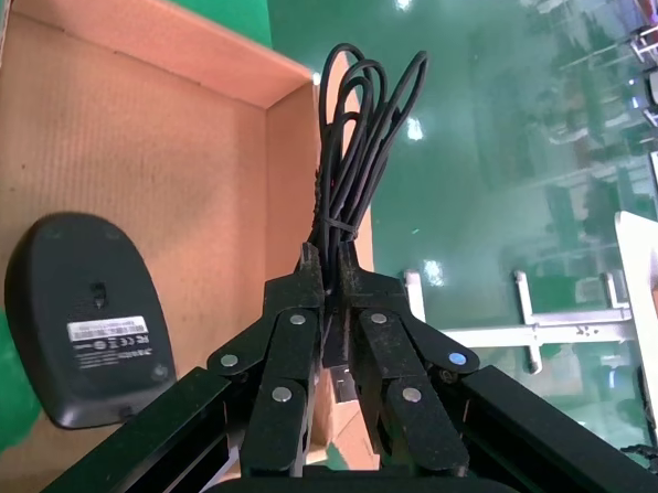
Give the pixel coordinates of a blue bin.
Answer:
I can't see the blue bin here.
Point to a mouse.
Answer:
(88,319)
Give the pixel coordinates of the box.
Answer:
(157,165)
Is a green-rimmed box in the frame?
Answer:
Nope
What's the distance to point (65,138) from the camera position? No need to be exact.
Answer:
The range from the camera to point (65,138) is 10 in.
